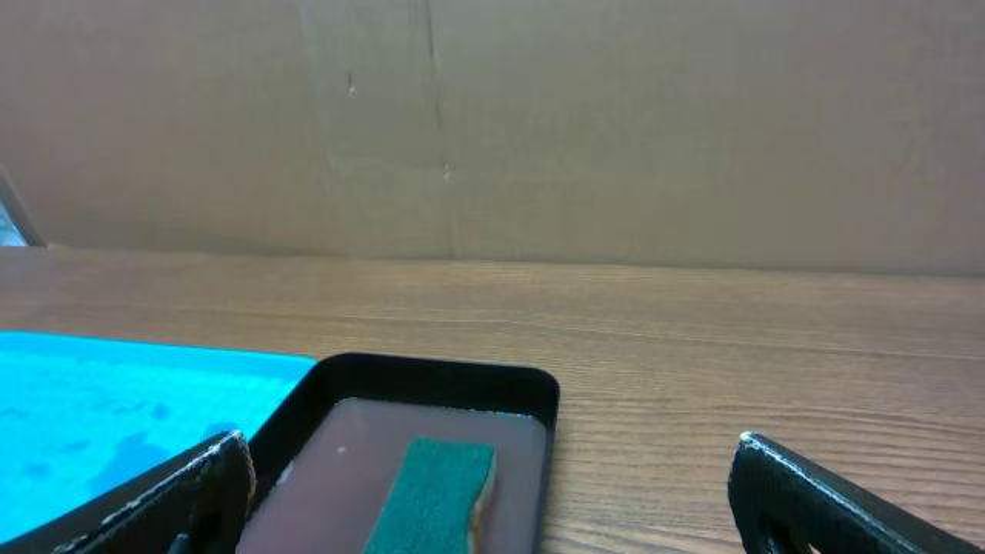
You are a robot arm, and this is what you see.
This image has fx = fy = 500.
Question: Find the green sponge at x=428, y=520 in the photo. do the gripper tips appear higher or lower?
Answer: higher

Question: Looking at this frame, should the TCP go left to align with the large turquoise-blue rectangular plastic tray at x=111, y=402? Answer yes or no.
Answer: yes

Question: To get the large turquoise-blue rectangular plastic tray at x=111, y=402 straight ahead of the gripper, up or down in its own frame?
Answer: down

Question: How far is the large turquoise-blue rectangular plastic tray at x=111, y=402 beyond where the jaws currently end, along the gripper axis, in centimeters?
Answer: 25.2 cm

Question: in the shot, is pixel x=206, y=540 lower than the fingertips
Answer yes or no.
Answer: yes

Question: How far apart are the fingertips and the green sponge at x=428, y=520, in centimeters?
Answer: 19.1 cm

